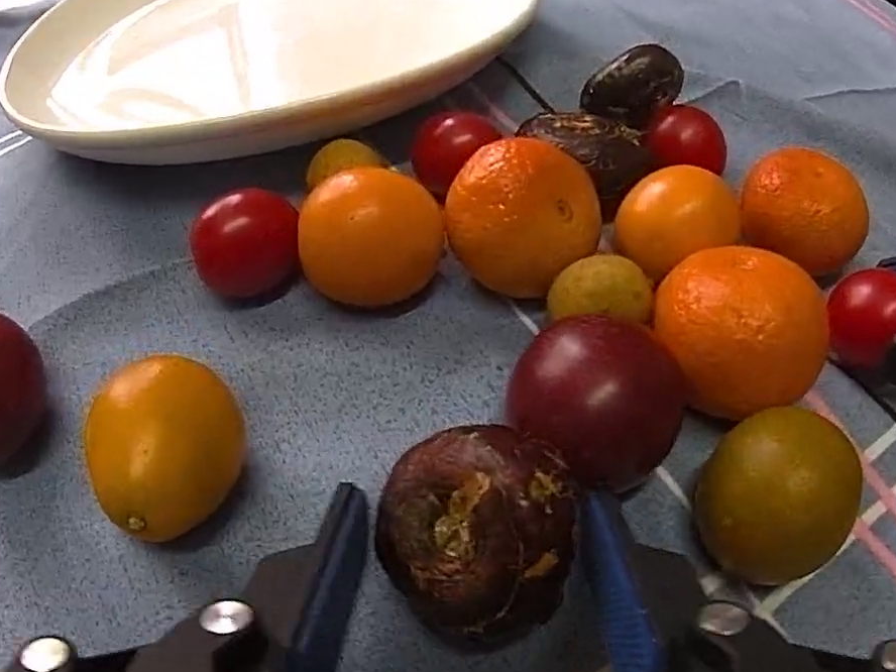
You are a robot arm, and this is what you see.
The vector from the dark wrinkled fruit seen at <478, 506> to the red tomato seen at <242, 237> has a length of 4 inches.
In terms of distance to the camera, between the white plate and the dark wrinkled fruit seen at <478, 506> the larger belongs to the white plate.
